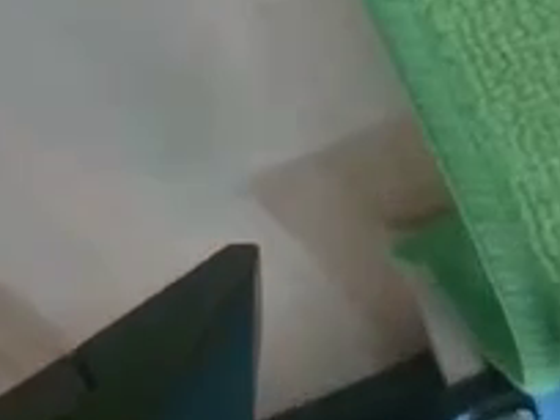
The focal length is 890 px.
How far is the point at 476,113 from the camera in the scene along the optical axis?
100 mm

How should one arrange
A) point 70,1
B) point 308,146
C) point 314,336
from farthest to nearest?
point 314,336 → point 308,146 → point 70,1

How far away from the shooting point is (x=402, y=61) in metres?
0.097

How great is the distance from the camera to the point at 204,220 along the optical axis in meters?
0.123

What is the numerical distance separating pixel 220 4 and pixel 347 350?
7.4cm

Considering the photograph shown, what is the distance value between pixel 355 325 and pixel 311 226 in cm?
2.7

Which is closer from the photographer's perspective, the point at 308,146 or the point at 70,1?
the point at 70,1

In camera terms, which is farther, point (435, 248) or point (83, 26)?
point (435, 248)

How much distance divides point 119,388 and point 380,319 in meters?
0.082

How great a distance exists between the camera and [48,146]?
108 millimetres

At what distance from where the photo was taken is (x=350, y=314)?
0.145 m

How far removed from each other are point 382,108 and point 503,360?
37mm

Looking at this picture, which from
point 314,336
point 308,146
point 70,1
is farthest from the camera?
point 314,336

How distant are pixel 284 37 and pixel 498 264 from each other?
3.8cm

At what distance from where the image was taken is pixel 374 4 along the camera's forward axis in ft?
0.306

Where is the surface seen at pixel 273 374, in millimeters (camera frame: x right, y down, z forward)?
(-1, 27, 153)

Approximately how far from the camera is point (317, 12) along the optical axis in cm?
10.0

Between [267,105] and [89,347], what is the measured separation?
4.2cm

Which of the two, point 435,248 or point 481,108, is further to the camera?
point 435,248

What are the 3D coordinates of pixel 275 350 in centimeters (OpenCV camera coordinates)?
(0.0, 2.2, 14.8)

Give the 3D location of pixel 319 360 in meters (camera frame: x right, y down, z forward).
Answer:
(0.007, 0.025, 0.153)

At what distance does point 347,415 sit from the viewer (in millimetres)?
158

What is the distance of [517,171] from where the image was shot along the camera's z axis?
0.338 ft
